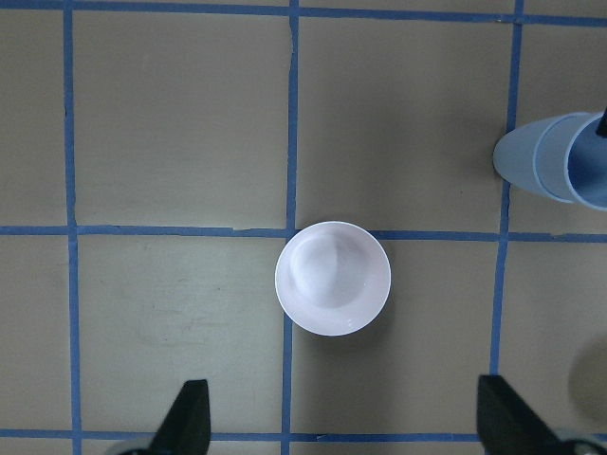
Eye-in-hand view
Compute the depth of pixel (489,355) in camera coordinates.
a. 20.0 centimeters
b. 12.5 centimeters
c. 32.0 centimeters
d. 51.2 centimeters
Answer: d
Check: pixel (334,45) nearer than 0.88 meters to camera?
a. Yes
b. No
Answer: a
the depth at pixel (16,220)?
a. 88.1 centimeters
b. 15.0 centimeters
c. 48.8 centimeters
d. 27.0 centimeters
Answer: c
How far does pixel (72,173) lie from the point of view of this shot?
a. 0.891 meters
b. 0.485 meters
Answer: b
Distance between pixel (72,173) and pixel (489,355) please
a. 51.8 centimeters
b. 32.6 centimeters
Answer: a
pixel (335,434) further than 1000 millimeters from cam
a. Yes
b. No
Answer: b
